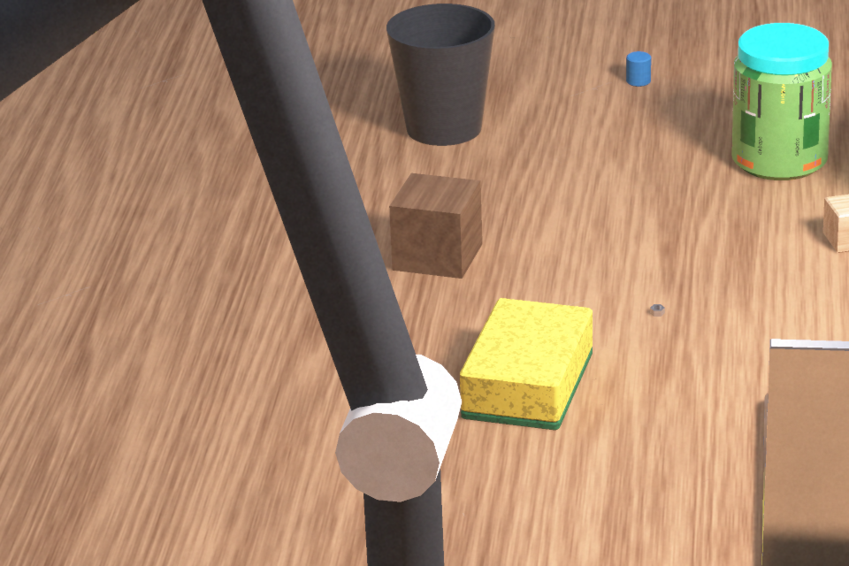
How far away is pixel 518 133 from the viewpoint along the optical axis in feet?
7.588

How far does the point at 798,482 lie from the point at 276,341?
19.78 inches

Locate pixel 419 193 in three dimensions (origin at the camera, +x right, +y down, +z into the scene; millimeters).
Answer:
(-4, -69, 2104)

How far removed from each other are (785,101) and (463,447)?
464mm

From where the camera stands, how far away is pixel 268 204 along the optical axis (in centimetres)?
221.7

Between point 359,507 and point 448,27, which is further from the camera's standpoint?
point 448,27

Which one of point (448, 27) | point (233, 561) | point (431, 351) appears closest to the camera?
point (233, 561)

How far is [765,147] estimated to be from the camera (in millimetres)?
2205

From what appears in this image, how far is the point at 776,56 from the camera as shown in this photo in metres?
2.172

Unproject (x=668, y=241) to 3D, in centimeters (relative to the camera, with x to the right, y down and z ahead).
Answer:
(19.0, -3.2, 214.0)

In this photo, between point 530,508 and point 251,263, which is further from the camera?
point 251,263

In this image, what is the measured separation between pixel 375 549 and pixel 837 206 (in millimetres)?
658

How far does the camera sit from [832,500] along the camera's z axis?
1670 millimetres

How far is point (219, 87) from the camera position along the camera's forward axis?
95.01 inches

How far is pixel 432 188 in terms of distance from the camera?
2.110m

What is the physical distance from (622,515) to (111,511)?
1.121ft

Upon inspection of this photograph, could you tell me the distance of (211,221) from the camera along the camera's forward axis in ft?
7.204
